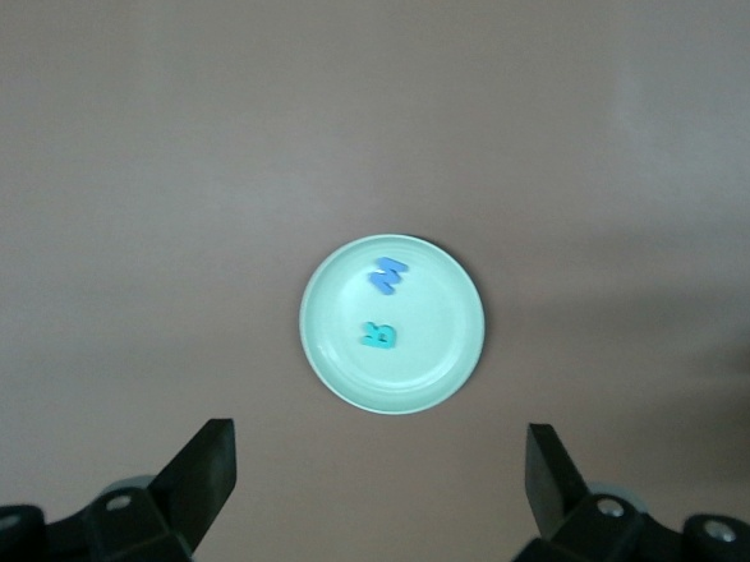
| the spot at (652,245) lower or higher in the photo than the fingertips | Higher. |
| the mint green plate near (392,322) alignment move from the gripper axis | Left 0.5 inches / down 1.6 inches. |
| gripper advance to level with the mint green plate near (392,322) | 15.4 inches. |
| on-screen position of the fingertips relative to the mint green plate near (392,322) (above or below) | Below. |
